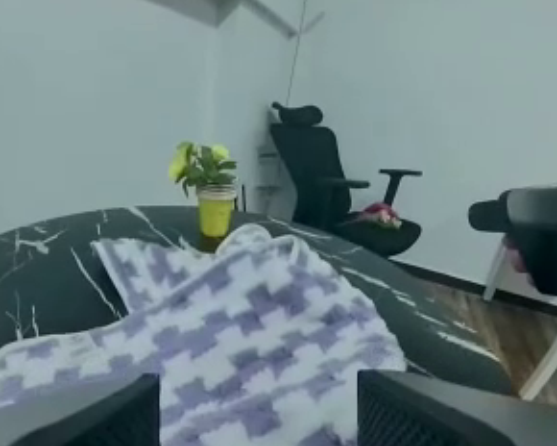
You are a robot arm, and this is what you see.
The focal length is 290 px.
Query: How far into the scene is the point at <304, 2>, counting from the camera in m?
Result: Maybe 1.6 meters.
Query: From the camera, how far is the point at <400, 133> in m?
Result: That's 1.7 meters.
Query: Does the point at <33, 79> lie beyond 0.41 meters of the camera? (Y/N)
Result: Y
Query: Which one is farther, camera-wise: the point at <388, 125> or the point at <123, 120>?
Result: The point at <388, 125> is further.
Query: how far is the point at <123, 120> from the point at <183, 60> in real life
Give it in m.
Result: About 0.4 meters.
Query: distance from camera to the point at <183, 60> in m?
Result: It's about 1.1 meters away.
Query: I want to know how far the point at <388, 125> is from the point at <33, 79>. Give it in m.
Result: They're about 1.8 meters apart.
